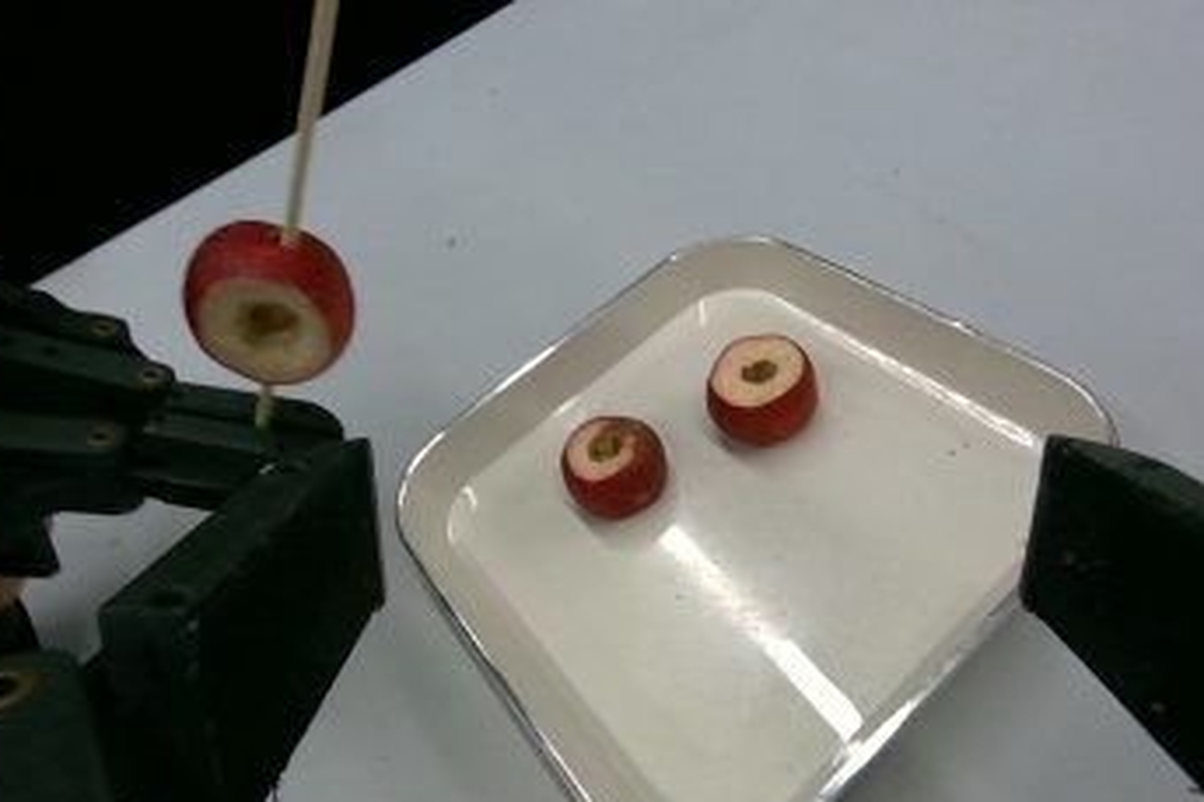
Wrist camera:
1. Does the fruit side-on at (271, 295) come after or before the image centre in a right-to-left scan?
A) after B) before
A
2. A puck slides from the fruit side-on horizontally toward the left border of the image. Will it go over the image's central vertical line?
A) yes B) no
B
